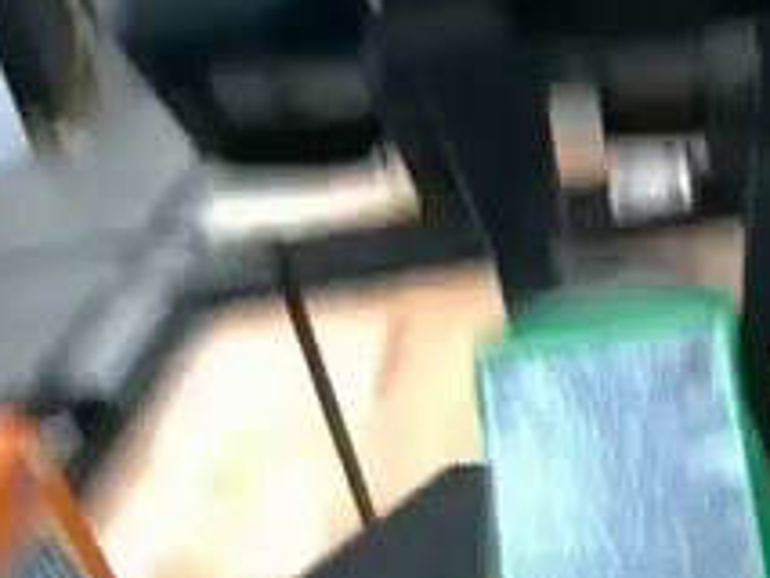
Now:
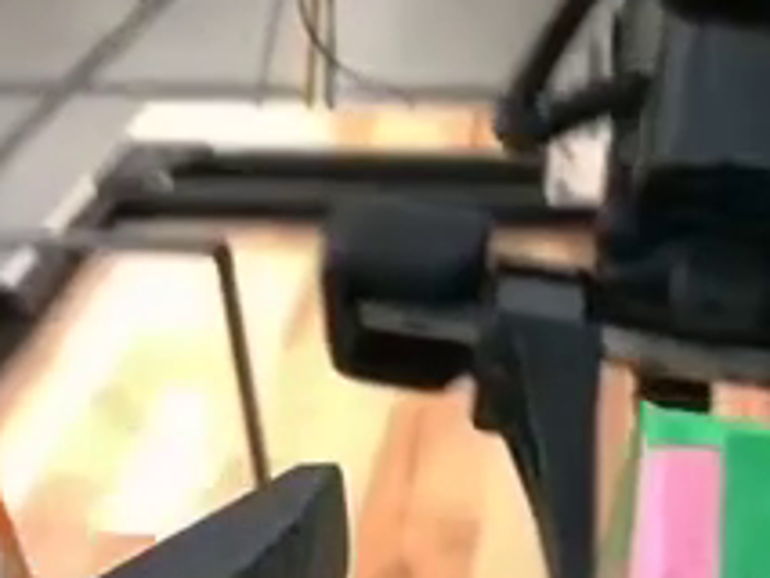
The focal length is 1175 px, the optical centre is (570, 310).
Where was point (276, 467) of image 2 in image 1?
[384, 512]
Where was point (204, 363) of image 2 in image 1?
[299, 427]
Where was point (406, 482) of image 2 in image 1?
hidden
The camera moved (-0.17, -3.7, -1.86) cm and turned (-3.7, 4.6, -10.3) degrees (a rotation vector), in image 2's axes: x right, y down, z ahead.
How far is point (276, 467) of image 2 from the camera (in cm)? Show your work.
In image 1: (384, 512)
Lens distortion: small
Corrected for the turn = (384, 512) rotated by (3.7, -4.6, 10.3) degrees = (261, 393)
Shift in y = 393 - 467 = -74 px
Pixels from centre = 393 - 310 = 83 px
Depth = (focal length · move down - pixels from centre · move ahead) / shift = (1175 · (-3.7) - 83 · (-1.86)) / (-74) = (-4347.5 - (-154.38)) / (-74) = -4193.12 / (-74) = 56.7 cm
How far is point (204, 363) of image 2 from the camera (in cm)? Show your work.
In image 1: (299, 427)
Lens distortion: small
Corrected for the turn = (299, 427) rotated by (3.7, -4.6, 10.3) degrees = (189, 293)
Shift in y = 293 - 363 = -70 px
Pixels from centre = 293 - 310 = -17 px
Depth = (focal length · move down - pixels from centre · move ahead) / shift = (1175 · (-3.7) - (-17) · (-1.86)) / (-70) = (-4347.5 - 31.62) / (-70) = -4379.12 / (-70) = 62.6 cm
